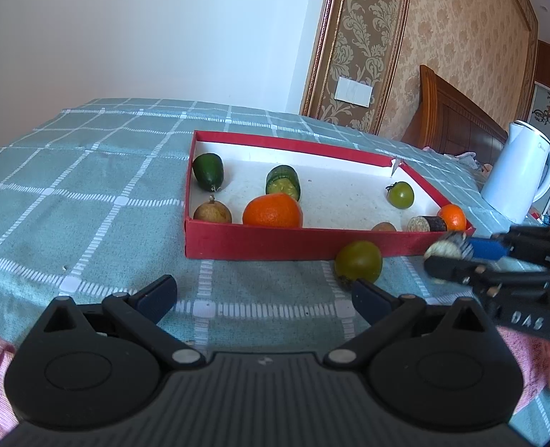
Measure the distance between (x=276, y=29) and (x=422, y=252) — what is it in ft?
2.809

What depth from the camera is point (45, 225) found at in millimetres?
161

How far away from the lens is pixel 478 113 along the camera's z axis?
1.295 m

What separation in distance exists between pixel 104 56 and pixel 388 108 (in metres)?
1.154

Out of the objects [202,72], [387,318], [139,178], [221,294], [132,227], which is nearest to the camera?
[387,318]

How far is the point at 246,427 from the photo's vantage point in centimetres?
3.9

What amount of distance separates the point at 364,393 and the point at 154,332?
0.197 feet

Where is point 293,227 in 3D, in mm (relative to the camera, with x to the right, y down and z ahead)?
(12, 3, 182)

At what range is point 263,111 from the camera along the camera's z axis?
622 millimetres

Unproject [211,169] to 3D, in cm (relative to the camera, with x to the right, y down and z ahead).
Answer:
(-6.0, -5.1, 24.3)

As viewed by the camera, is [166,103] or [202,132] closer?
[202,132]

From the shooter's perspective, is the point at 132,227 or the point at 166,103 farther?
the point at 166,103

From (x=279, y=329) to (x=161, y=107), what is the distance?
54.8 cm

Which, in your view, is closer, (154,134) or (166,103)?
(154,134)

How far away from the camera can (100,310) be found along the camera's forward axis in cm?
8.1

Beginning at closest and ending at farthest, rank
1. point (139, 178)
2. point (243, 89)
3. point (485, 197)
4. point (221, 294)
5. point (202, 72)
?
1. point (221, 294)
2. point (139, 178)
3. point (485, 197)
4. point (202, 72)
5. point (243, 89)

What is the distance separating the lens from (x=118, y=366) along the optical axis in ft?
0.164

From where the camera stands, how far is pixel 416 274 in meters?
0.218

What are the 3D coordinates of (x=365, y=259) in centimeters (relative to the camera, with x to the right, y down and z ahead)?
(6.2, 2.5, 17.4)

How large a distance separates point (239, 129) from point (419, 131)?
3.315 ft

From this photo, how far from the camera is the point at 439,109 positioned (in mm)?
1051

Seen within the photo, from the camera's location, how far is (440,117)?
107.2 centimetres

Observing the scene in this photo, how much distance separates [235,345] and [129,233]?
0.119 m
